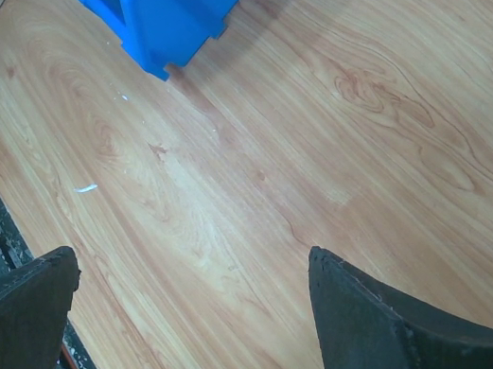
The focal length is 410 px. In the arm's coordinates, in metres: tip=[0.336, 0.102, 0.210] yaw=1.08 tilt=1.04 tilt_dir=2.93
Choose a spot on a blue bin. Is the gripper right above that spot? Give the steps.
Blue bin: pixel (162, 18)
Going straight down, the gripper lands at: (304, 256)
Offset right in the image: about -0.092 m
Offset up in the image: about 0.189 m
Image right, in the arm's axes = (cos(yaw), sin(yaw)) = (cos(1.08), sin(1.08)) = (0.471, 0.882)
Image up, in the arm's axes = (-sin(yaw), cos(yaw)) = (-0.882, 0.471)
Move = offset right * image right + offset up * image up = -0.092 * (0.471, 0.882) + 0.189 * (-0.882, 0.471) = (-0.210, 0.008) m
Goal = tip + move = (0.336, 0.102) + (-0.210, 0.008) = (0.126, 0.110) m
Distance to move = sqrt((-0.210)^2 + 0.008^2) = 0.210 m
Lined up (within 0.02 m)? 0.210 >= 0.02, so no
